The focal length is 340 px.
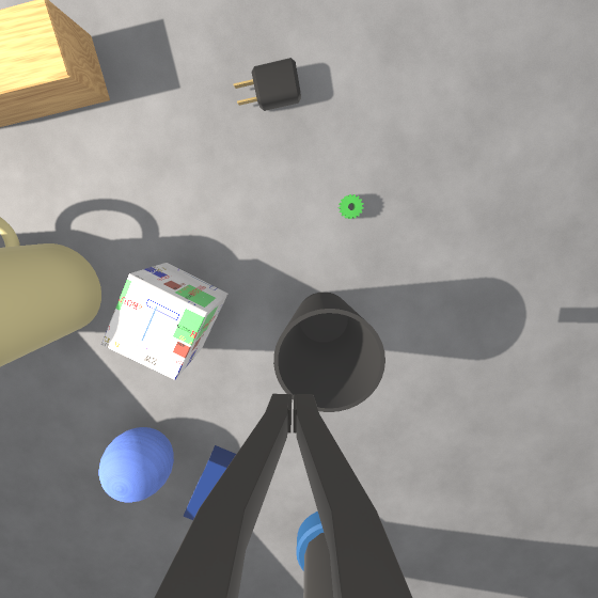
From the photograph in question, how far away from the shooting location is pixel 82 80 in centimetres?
25.4

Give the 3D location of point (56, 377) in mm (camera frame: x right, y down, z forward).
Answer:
(-254, 82, 352)

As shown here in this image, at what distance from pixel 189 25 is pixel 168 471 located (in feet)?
1.302

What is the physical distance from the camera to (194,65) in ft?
0.921

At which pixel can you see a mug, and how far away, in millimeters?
[42,294], 258 millimeters

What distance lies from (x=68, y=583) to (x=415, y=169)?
0.620 m

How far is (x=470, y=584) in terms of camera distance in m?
0.398

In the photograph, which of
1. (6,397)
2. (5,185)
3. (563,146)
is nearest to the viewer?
(563,146)

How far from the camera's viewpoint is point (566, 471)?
358mm

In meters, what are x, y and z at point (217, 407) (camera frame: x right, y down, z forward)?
(-0.086, 0.114, 0.354)

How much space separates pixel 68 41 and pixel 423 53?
0.889 feet

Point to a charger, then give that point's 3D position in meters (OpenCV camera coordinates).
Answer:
(273,84), at (-0.020, -0.167, 0.262)

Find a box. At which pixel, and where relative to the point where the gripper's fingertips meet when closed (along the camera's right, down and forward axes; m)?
(163, 318), offset (-0.101, -0.037, 0.095)

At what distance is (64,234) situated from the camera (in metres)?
0.317

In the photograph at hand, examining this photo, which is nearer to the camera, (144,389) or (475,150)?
(475,150)

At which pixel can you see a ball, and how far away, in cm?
[136, 465], 30.5 cm

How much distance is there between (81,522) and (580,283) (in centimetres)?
59.2

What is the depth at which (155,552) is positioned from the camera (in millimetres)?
402

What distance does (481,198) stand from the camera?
0.976ft

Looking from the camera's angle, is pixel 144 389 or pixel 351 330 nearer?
pixel 351 330

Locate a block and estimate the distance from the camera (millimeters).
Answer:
(208, 478), 346 millimeters

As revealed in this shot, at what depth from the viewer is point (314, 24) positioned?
271mm

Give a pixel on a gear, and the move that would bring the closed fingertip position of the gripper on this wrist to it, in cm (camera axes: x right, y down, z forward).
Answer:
[355, 205], offset (5.1, -13.3, 12.3)
